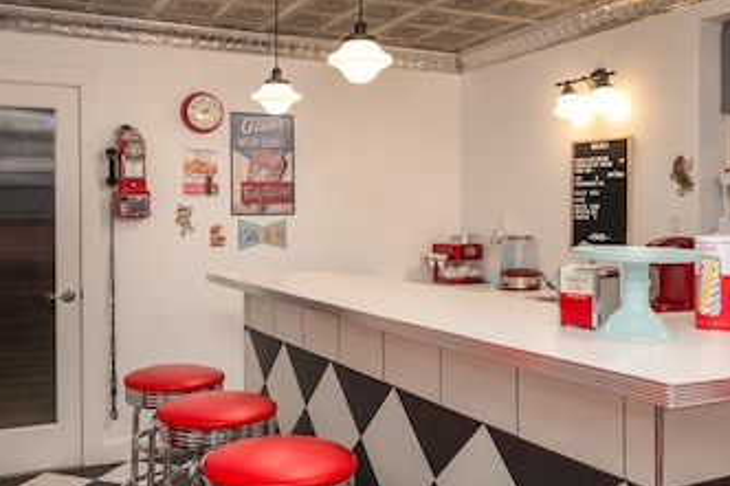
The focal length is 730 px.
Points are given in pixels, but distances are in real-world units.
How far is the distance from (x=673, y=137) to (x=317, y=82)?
85.1 inches

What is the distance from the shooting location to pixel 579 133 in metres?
4.30

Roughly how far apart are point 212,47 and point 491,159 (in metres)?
1.99

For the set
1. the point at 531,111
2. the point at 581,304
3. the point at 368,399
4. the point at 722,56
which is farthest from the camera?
the point at 531,111

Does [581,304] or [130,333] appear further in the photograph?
[130,333]

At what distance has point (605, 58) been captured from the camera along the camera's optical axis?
4.12 meters

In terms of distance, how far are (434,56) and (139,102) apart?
208 cm

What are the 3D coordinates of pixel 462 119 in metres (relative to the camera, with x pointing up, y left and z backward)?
(0.89, -0.69, -5.27)

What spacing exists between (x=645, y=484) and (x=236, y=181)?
3414 mm

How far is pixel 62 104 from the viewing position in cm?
395

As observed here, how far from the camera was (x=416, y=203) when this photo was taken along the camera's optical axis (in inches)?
202

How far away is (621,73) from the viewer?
404 centimetres

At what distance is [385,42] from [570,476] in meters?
3.74

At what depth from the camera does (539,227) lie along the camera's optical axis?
4.63 metres

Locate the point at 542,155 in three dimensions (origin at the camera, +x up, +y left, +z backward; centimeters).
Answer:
(55, -108, -458)

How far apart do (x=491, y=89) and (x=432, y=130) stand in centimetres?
50

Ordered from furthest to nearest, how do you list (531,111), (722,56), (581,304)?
(531,111) → (722,56) → (581,304)

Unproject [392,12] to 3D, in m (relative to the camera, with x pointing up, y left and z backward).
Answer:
(1.31, -0.15, -4.12)

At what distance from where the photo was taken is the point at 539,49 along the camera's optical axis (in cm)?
455

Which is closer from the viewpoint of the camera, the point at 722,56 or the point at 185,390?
the point at 185,390

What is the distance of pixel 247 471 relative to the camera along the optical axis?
176 centimetres

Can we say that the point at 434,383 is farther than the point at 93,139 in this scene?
No

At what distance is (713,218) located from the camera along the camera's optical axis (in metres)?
3.67
